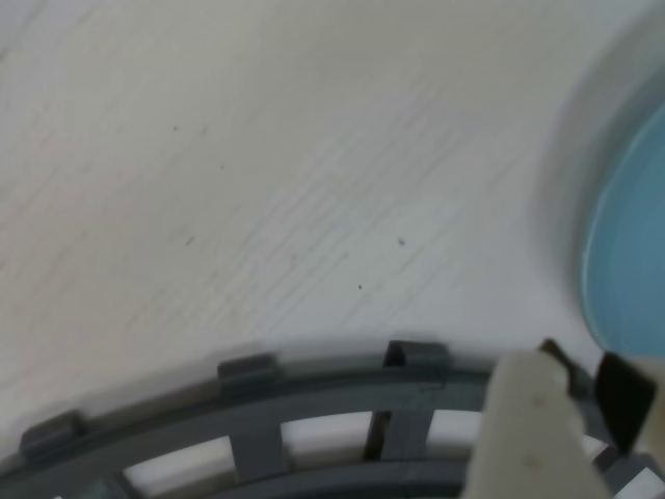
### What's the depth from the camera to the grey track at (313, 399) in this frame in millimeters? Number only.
167

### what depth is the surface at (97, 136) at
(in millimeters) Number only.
133

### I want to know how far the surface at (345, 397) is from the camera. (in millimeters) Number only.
169

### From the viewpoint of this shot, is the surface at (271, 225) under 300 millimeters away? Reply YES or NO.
YES.

